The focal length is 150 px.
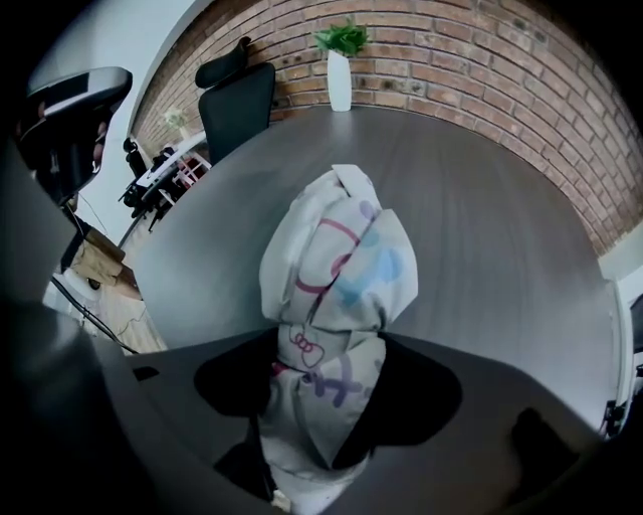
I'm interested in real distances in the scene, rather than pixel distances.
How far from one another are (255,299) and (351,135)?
353 mm

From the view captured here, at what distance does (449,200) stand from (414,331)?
0.172 m

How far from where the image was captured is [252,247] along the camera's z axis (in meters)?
0.154

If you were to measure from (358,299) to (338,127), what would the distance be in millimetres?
414

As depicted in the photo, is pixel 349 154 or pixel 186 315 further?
pixel 349 154

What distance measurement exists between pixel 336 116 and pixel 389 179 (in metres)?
0.376

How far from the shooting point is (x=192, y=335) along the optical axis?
4.49 inches

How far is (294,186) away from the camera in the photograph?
0.196m

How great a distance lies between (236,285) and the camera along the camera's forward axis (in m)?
0.135

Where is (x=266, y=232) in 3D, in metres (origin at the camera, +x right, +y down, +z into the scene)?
(-0.063, -0.027, 0.162)

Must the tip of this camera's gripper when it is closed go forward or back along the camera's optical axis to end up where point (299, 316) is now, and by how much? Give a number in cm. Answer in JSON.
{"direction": "back", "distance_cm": 2.9}

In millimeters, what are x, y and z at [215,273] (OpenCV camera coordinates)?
(-118, 17, 145)

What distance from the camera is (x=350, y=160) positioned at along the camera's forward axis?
0.709 feet

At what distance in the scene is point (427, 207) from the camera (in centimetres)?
15.5

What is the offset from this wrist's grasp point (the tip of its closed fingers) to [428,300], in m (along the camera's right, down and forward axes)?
(0.094, -0.017, 0.002)

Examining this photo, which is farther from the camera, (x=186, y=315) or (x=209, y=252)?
(x=209, y=252)

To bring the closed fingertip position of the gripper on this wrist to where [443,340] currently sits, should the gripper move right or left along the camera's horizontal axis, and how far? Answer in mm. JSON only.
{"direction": "right", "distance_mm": 101}

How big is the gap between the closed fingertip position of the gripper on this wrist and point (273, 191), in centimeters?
18.3

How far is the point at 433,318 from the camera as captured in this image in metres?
0.102

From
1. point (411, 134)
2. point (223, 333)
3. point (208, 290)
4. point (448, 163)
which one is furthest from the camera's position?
point (411, 134)

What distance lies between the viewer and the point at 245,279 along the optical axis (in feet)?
0.451

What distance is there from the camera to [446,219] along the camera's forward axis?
0.144 meters

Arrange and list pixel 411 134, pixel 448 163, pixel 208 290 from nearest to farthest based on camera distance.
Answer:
pixel 208 290
pixel 448 163
pixel 411 134

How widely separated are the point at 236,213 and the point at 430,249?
23.6 centimetres

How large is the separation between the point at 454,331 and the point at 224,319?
7.88 inches

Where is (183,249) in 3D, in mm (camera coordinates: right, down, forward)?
(-200, -11, 171)
